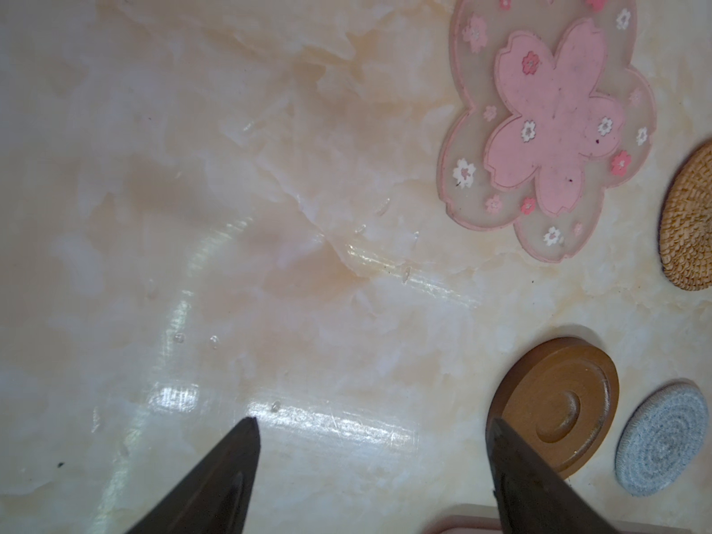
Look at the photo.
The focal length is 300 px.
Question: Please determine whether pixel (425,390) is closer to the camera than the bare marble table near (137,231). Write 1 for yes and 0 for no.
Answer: 0

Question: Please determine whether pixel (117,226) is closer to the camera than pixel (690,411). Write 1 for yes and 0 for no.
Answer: 1

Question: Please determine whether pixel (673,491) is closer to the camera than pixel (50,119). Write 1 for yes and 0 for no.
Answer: 0

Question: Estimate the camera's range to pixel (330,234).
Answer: Pixel (330,234) sits about 15.3 cm away.

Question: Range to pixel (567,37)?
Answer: Approximately 15.6 cm.

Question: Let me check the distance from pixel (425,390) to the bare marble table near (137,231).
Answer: That's roughly 17.3 cm.

